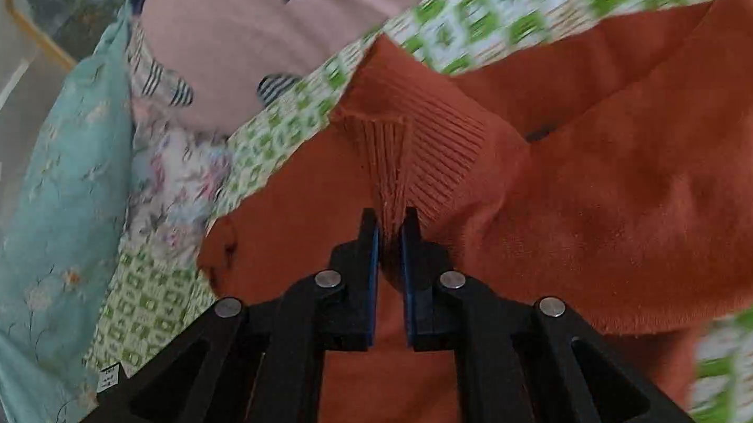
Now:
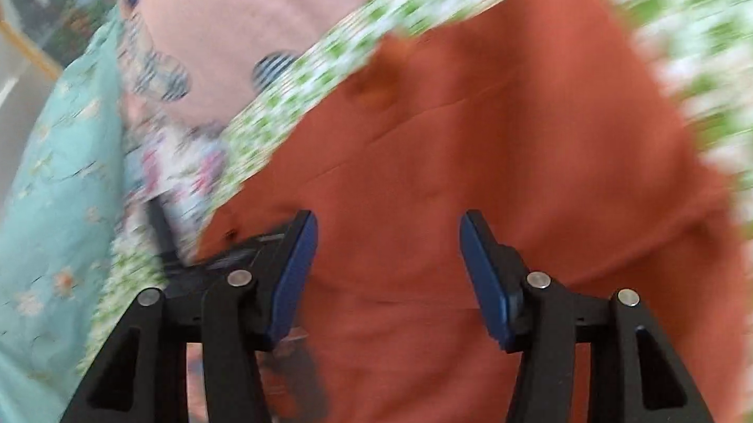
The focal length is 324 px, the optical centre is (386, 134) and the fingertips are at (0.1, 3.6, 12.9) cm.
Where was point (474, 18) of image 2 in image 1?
[478, 68]
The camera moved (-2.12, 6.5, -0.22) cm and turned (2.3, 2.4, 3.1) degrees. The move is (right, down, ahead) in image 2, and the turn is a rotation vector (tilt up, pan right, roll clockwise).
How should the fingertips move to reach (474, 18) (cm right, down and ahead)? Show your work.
In image 1: (478, 68)
Lens distortion: too large to triangulate
Depth ≈ 28.8 cm
Right of the camera ≈ 8.4 cm
Down from the camera ≈ -11.1 cm
Offset = (right, down, depth) - fingertips = (8.4, -11.1, 28.8) - (0.1, 3.6, 12.9) = (8.3, -14.7, 15.9) cm
Between the fingers? no
